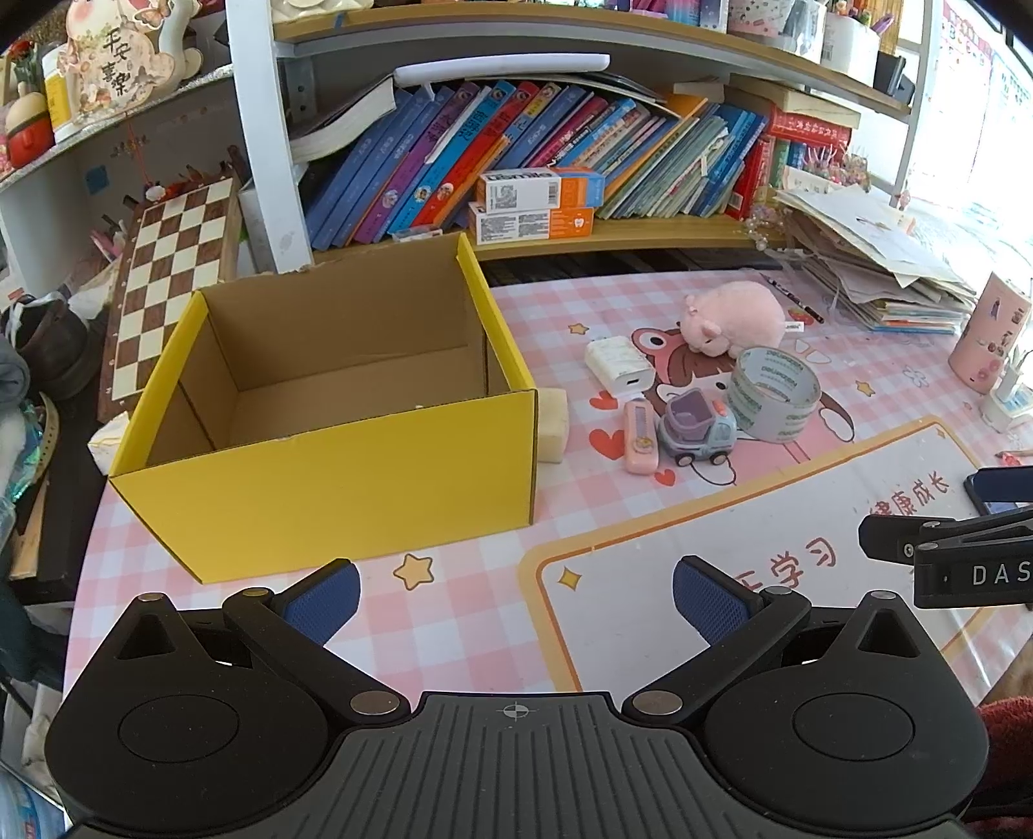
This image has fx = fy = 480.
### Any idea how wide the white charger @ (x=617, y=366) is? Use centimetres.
6.1 cm

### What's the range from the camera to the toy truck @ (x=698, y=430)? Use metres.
0.331 m

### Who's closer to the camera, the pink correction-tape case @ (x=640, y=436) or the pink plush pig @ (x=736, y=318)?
the pink correction-tape case

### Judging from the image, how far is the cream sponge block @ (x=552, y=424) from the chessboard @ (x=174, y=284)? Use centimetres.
40.0 cm

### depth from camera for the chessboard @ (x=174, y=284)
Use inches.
14.7 in

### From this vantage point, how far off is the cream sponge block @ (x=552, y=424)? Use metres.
0.341 m

